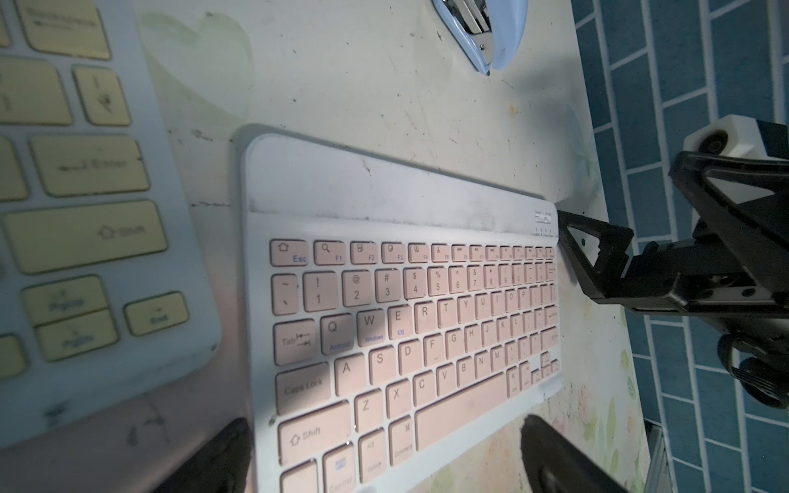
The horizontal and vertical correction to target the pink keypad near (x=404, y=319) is 0.009 m right and 0.005 m up.
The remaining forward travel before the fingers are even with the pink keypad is 0.044 m.
